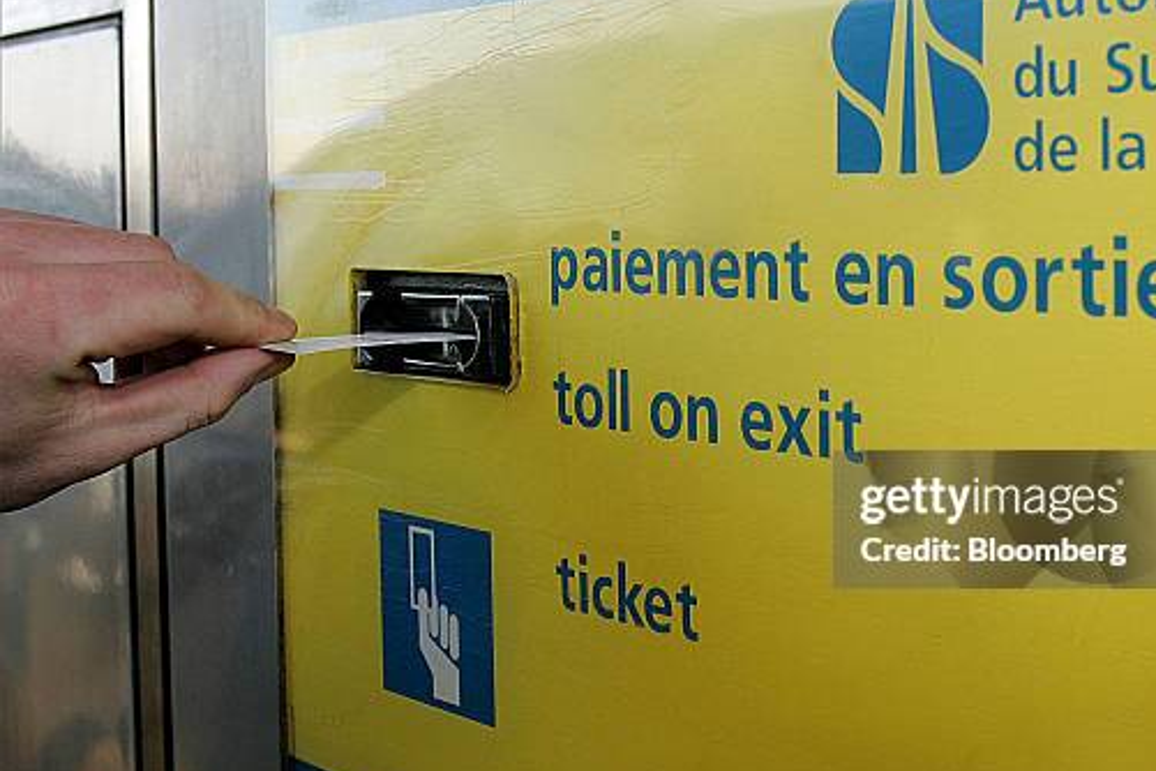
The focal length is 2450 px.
Operator: Could you estimate how far the white ticket at pixel (x=361, y=342) is from the camera? Give it in cm.
Robot: about 87 centimetres
Operator: How far away from the viewer does the ticket dispenser slot at pixel (x=439, y=315) sit? Give it in cm.
Robot: about 91 centimetres
Operator: Is point (x=732, y=575) in excess of 190 centimetres from the lens?
Robot: no
